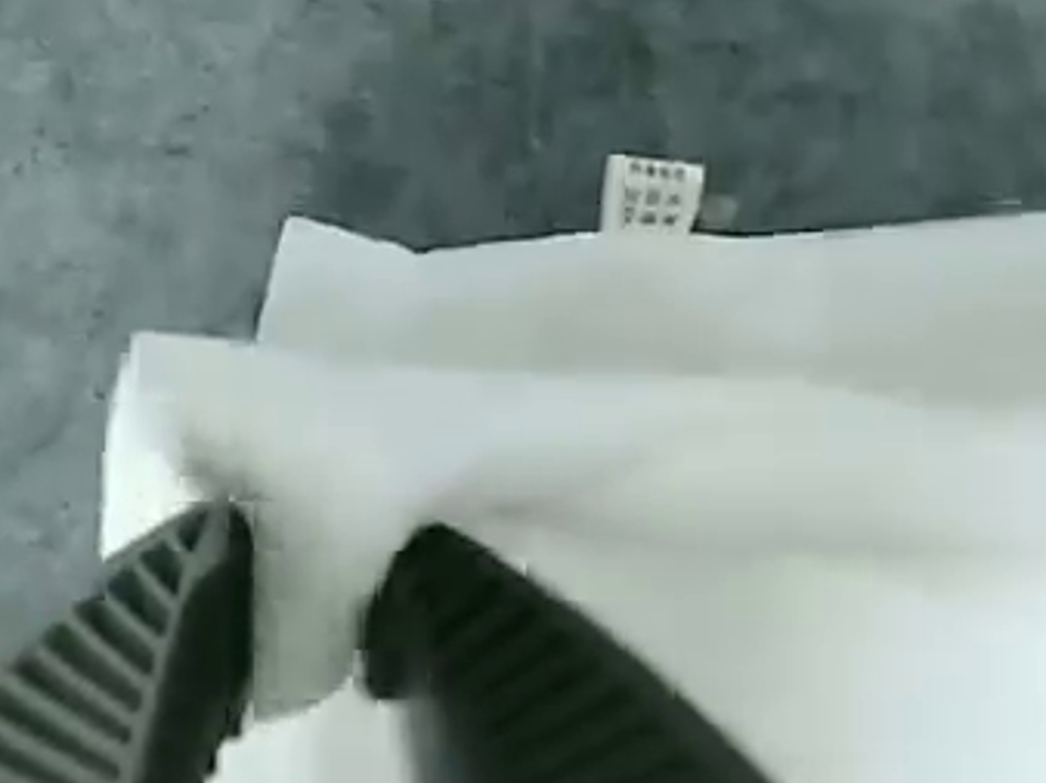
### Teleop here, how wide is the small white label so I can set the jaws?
Around 1 cm across.

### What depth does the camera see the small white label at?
Looks like 22 cm.

